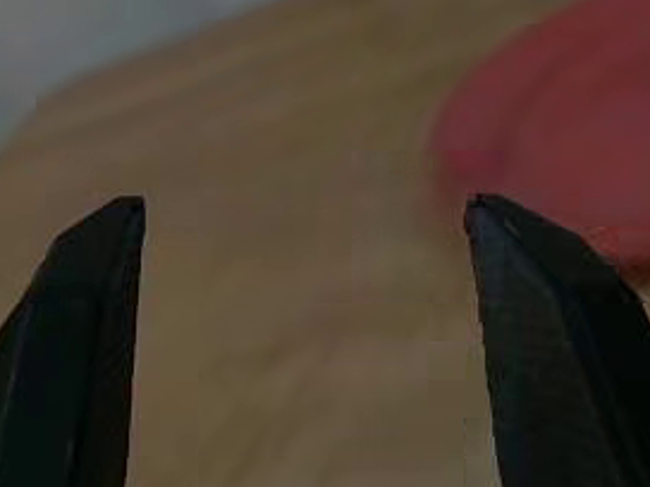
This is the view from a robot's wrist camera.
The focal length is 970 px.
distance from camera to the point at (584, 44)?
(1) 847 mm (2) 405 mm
(2)
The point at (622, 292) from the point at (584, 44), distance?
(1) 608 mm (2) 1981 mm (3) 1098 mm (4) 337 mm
(4)
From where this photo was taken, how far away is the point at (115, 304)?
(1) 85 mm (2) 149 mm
(1)
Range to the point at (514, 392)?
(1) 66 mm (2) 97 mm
(2)
